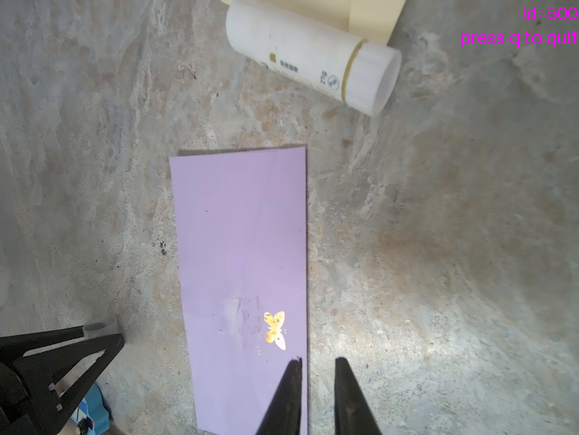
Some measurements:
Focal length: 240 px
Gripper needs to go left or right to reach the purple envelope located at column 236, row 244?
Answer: The purple envelope located at column 236, row 244? left.
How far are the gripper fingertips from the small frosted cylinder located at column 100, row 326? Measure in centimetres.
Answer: Looks like 30.8 centimetres.
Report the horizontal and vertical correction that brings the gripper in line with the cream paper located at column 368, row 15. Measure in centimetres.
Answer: 2.9 centimetres to the right and 12.3 centimetres up, then it's aligned.
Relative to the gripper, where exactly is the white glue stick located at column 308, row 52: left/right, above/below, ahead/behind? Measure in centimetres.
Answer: 0.0 centimetres to the left, 10.7 centimetres up and 7.6 centimetres forward to get there.
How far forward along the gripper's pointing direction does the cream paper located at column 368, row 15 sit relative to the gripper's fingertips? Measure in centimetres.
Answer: The cream paper located at column 368, row 15: 8.8 centimetres.
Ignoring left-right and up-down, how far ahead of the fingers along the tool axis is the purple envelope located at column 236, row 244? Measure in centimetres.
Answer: Looks like 9.1 centimetres.
